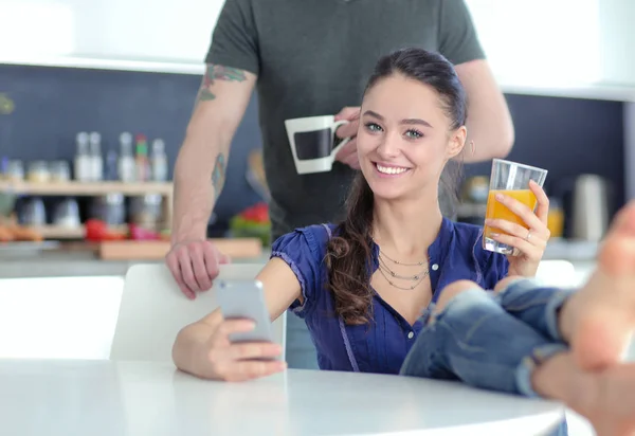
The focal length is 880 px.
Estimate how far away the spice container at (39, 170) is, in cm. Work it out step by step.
Edges: (26, 172), (50, 172)
Physical span ≈ 11.7 cm
Apparent span = 50 - 26 = 24 px
Depth = focal length * physical span / apparent span = 880 * 11.7 / 24 = 429.0 cm
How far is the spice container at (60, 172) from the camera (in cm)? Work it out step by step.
Edges: (59, 160), (59, 182)
Physical span ≈ 11.2 cm
Apparent span = 182 - 160 = 22 px
Depth = focal length * physical span / apparent span = 880 * 11.2 / 22 = 448.0 cm
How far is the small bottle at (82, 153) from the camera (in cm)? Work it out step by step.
Edges: (82, 131), (82, 181)
Physical span ≈ 25.4 cm
Apparent span = 181 - 131 = 50 px
Depth = focal length * physical span / apparent span = 880 * 25.4 / 50 = 447.0 cm
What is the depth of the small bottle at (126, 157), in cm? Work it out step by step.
Edges: (126, 131), (126, 181)
Physical span ≈ 26.0 cm
Apparent span = 181 - 131 = 50 px
Depth = focal length * physical span / apparent span = 880 * 26.0 / 50 = 457.6 cm
